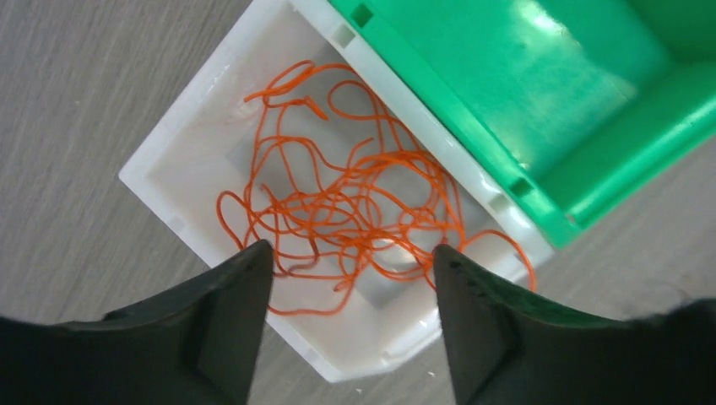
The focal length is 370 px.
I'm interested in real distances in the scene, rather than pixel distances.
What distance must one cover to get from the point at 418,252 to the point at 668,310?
0.519ft

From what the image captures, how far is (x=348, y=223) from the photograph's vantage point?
0.762 feet

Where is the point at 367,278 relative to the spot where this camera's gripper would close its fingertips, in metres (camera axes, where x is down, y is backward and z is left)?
(0.031, -0.089, -0.009)

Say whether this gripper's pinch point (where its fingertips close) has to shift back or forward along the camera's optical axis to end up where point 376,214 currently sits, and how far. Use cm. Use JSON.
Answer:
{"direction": "forward", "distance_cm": 8.0}

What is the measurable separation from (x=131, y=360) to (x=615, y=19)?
0.245 meters

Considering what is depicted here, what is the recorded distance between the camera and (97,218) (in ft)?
0.870

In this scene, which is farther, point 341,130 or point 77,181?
point 77,181

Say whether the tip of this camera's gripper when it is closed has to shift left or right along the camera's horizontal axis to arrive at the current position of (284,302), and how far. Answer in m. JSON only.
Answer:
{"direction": "left", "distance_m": 0.033}

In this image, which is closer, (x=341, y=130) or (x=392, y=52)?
(x=392, y=52)

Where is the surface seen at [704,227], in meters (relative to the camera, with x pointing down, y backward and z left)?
(0.013, -0.209, -0.201)

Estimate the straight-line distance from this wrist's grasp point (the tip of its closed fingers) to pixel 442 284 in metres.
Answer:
0.039

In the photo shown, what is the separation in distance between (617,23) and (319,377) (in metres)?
0.290

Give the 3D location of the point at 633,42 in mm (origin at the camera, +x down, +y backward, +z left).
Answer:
(-85, -189, -144)

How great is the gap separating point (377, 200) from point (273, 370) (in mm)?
158

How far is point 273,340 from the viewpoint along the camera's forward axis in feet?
0.885

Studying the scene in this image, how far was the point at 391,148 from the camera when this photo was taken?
21.9 centimetres

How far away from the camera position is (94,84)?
240 millimetres

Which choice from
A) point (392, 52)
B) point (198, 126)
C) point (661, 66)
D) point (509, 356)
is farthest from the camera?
point (661, 66)

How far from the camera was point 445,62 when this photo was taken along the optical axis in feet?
0.667

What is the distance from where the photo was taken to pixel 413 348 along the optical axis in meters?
0.209

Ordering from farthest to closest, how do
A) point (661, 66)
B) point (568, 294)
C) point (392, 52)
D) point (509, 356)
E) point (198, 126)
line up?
point (568, 294) → point (661, 66) → point (198, 126) → point (392, 52) → point (509, 356)

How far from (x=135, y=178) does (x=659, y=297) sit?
0.301 meters

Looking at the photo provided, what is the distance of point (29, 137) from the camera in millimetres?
256

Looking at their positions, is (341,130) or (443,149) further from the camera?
(341,130)

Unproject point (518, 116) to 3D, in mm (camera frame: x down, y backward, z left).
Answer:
(-50, -205, -91)

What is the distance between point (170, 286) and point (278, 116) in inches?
6.11

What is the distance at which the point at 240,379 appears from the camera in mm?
106
